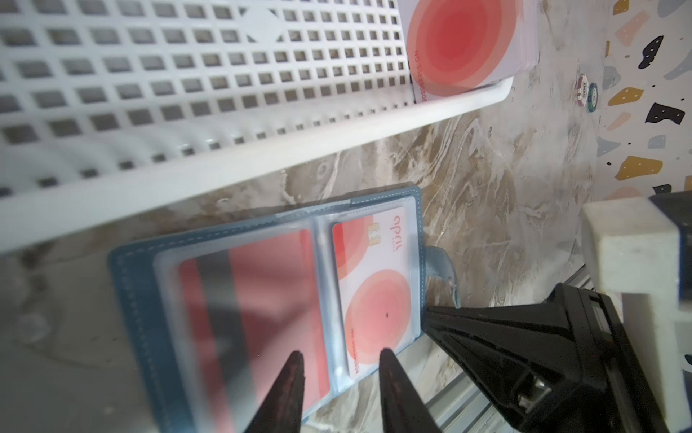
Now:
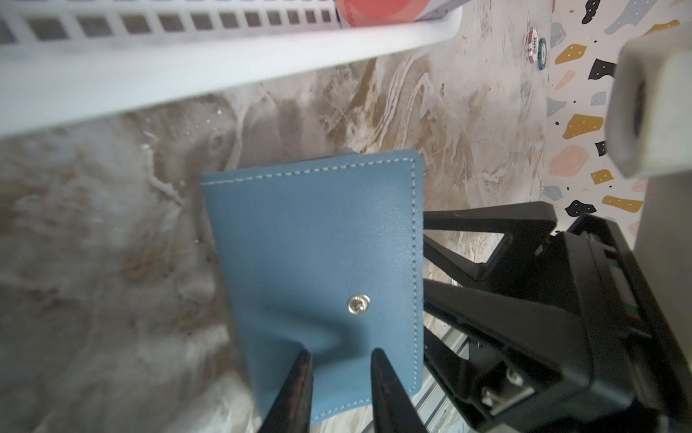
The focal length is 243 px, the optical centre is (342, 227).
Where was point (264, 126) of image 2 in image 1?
[352, 160]
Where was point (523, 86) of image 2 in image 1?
[570, 128]
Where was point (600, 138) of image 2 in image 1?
[659, 181]
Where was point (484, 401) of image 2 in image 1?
[520, 404]
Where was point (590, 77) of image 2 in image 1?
[648, 120]
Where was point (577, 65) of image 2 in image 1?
[632, 108]
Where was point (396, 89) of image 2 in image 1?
[450, 132]
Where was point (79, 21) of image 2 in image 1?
[264, 95]
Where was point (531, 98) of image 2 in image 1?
[579, 138]
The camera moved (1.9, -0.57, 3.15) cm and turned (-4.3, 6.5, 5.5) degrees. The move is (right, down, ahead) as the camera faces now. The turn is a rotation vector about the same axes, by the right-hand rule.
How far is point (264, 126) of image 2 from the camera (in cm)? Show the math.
Same point in image 1: (352, 160)
Lens distortion: small
With the camera's turn undone = (352, 160) rotated by (4.3, -6.5, -5.5) degrees = (317, 140)
Shift in x = 317 - 264 = 53 px
Pixels from centre = 317 - 342 = -25 px
Depth = (focal length × move right - pixels from centre × move ahead) / shift = (243 × 1.9 - (-25) × 3.15) / 53 = (461.7 - (-78.75)) / 53 = 540.45 / 53 = 10.2 cm
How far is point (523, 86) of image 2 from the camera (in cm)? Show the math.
Same point in image 1: (570, 128)
Lens distortion: small, but non-square pixels can throw off triangulation
Estimated depth ≈ 32.8 cm
